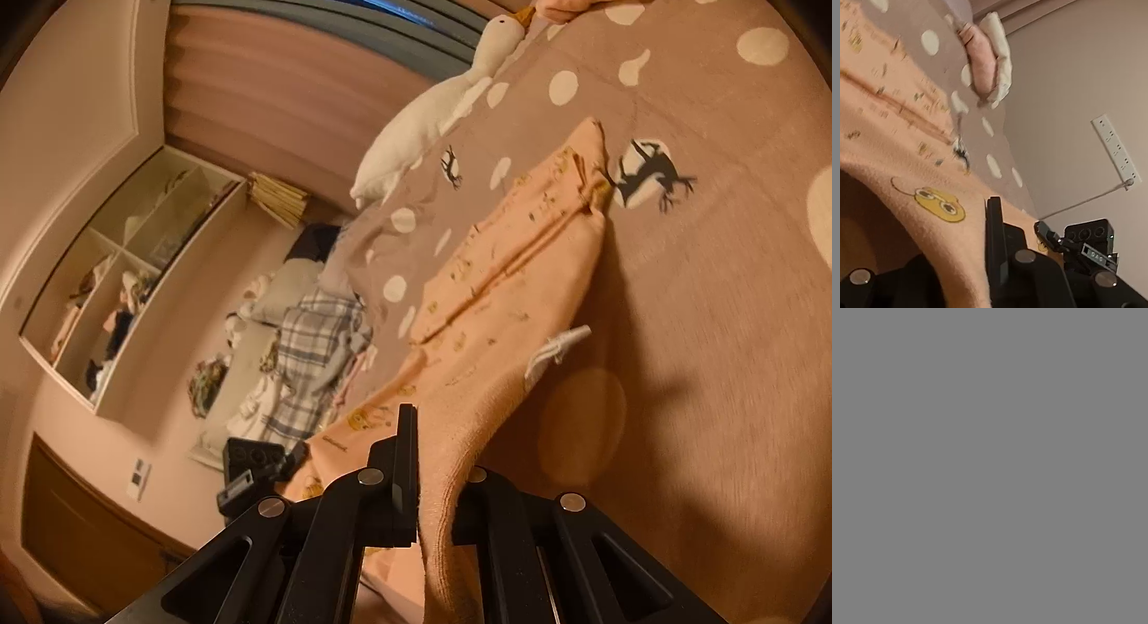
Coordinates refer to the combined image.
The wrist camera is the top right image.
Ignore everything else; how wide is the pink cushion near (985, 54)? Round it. 0.09 metres
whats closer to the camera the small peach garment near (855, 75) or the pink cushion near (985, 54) the small peach garment
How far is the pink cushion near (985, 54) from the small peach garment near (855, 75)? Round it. 0.53 metres
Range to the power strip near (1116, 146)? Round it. 1.19 metres
